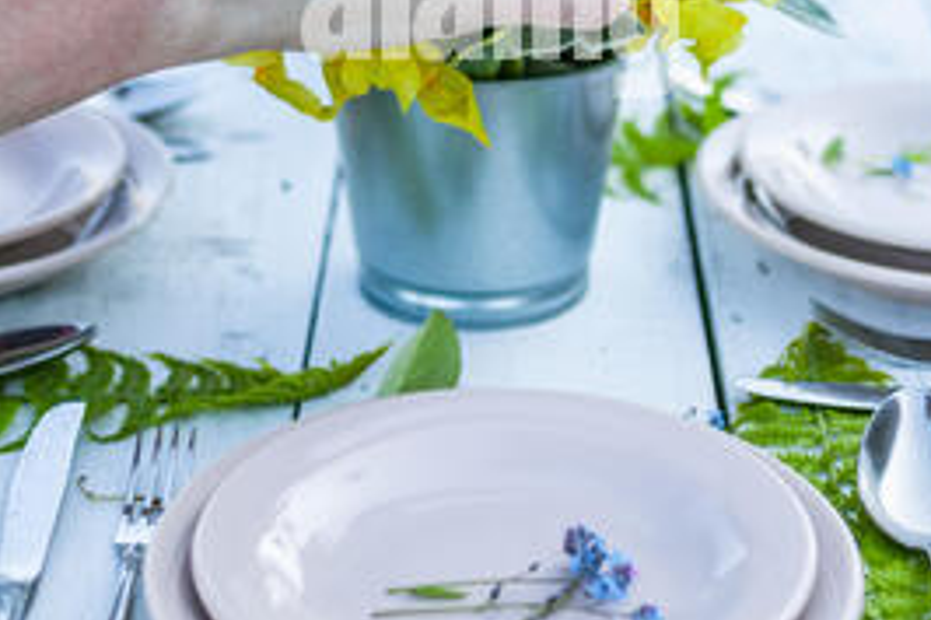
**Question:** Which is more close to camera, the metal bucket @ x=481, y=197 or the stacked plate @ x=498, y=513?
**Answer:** The stacked plate

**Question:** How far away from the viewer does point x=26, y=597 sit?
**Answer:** 1.14 metres

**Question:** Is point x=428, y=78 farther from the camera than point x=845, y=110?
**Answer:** No

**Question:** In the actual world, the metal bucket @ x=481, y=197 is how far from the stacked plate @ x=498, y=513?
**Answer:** 0.23 metres

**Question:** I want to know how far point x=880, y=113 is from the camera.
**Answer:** 1.60 metres

